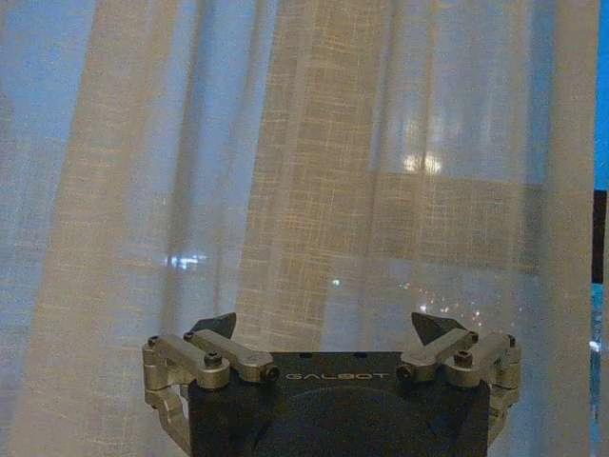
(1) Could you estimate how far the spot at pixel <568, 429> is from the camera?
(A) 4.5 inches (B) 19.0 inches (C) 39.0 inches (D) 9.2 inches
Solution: (D)
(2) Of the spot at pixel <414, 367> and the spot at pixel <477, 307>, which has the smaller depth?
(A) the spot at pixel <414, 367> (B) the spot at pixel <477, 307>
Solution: (A)
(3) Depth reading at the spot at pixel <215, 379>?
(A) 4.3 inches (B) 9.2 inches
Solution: (A)
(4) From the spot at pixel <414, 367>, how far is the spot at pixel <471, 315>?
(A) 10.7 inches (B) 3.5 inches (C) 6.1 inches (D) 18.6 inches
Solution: (C)
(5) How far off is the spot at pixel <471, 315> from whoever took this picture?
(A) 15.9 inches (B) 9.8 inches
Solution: (B)
